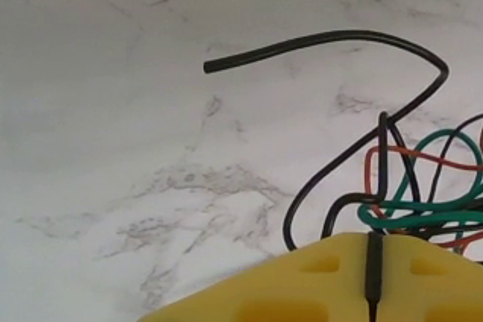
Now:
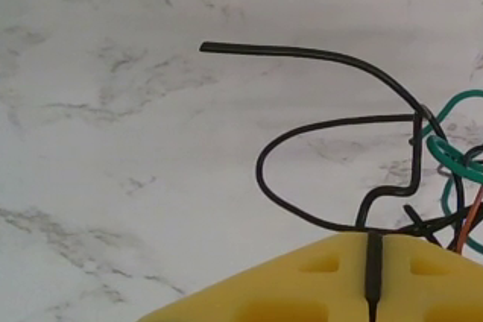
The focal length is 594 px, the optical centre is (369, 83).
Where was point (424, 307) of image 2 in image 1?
on the gripper
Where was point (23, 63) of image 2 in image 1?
out of view
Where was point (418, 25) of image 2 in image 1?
[141, 82]
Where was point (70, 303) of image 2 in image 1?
out of view
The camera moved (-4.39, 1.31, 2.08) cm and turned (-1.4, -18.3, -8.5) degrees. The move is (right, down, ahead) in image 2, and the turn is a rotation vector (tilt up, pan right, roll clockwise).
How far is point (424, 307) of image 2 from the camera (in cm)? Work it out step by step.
Same point in image 1: it moves with the camera, so can't triangulate
Estimated depth: about 7.0 cm
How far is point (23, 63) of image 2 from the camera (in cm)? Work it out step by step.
Same point in image 1: out of view, so can't triangulate
Estimated depth: about 29.1 cm
